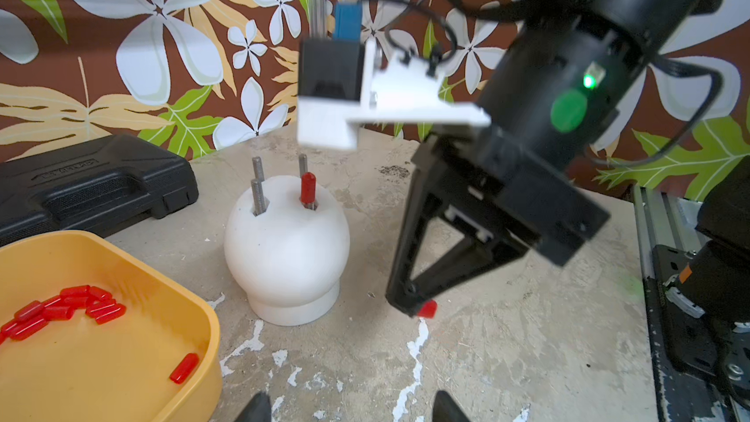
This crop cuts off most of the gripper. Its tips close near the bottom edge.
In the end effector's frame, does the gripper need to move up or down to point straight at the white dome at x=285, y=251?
down
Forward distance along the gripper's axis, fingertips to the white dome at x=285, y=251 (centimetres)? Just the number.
14.9
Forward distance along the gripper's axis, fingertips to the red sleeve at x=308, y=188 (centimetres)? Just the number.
16.9
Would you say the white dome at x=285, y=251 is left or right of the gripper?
left
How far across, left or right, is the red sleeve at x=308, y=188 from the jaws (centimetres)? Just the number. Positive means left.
+3.6
